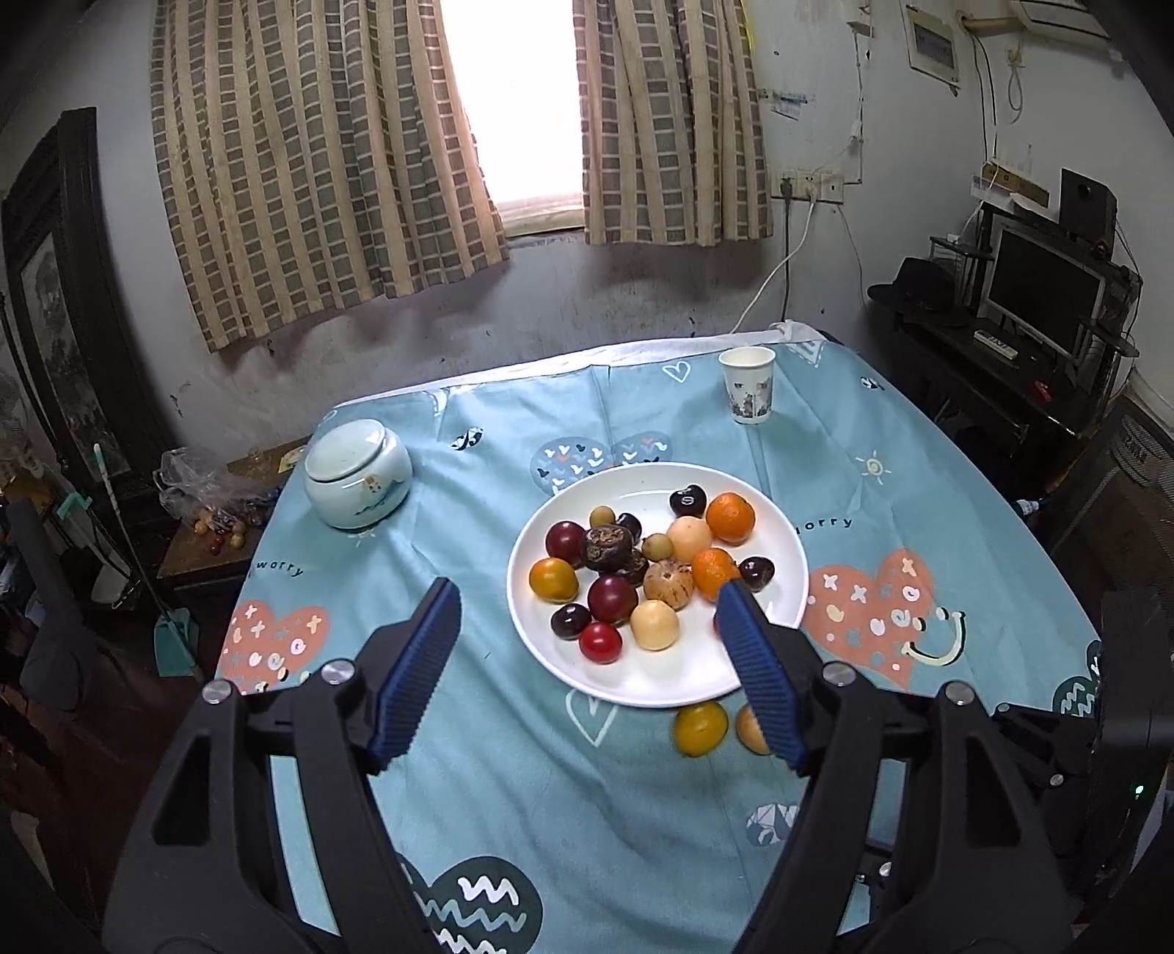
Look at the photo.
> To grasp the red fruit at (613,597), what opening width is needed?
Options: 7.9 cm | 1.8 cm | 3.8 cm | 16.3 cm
3.8 cm
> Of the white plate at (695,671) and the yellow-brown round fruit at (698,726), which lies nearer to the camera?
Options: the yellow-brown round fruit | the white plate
the yellow-brown round fruit
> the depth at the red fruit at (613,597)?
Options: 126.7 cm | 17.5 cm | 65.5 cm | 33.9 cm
33.9 cm
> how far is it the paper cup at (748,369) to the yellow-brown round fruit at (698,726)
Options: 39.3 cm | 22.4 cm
39.3 cm
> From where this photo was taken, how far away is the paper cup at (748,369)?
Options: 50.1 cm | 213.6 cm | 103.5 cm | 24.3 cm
50.1 cm
